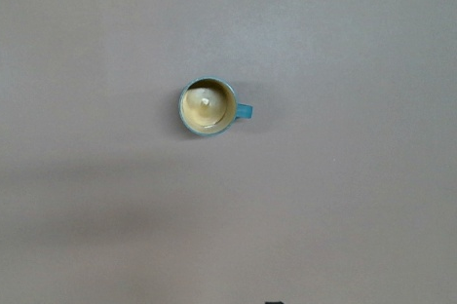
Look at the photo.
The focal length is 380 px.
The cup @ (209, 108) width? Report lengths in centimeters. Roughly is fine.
9 cm or so.
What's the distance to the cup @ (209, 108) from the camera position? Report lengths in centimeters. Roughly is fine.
Roughly 61 cm from the viewpoint.
